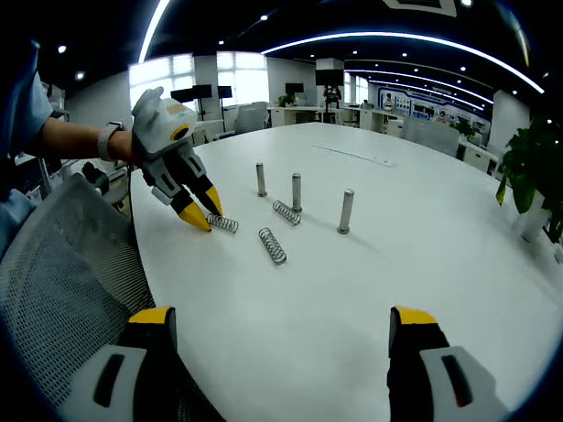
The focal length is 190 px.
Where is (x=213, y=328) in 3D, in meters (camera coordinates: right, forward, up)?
(-0.061, 0.142, -0.104)

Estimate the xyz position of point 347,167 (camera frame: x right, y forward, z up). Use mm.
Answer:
(163, 452, 108)

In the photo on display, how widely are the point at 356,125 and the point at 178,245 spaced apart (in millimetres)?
6045

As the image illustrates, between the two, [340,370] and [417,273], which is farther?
[417,273]

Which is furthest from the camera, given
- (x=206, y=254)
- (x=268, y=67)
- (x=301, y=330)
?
(x=268, y=67)

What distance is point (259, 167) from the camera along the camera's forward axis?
0.314 meters

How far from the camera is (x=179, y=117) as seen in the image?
18.2 cm

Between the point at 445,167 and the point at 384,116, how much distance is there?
4.912m

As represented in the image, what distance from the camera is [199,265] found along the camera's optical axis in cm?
20.9

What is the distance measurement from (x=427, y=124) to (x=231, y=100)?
4624mm

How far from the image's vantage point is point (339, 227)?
0.250 m

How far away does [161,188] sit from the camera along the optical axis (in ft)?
0.695

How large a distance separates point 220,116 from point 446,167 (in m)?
4.817

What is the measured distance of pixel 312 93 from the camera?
5.658 m

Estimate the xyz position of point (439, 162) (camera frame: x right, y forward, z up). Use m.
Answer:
(0.625, 0.559, 0.202)

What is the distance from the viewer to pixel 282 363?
0.379 ft

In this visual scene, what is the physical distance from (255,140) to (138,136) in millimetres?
621

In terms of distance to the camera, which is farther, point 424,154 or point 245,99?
point 245,99

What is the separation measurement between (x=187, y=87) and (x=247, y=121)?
97.64 inches

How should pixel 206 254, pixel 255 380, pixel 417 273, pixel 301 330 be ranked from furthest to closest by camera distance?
pixel 206 254 > pixel 417 273 > pixel 301 330 > pixel 255 380

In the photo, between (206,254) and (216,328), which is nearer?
(216,328)

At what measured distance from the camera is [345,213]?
0.233 meters

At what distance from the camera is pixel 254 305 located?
0.538 feet
